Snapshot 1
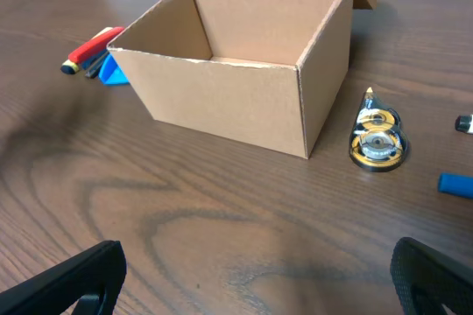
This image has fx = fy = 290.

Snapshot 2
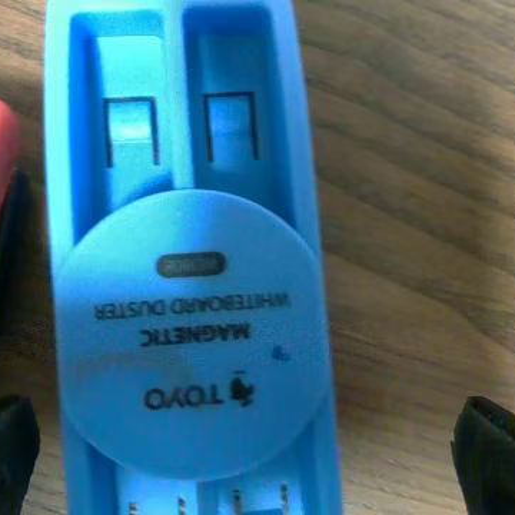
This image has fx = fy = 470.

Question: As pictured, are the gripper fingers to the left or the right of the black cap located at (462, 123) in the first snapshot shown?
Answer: left

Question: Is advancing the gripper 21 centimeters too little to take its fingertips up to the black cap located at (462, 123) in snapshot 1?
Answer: no

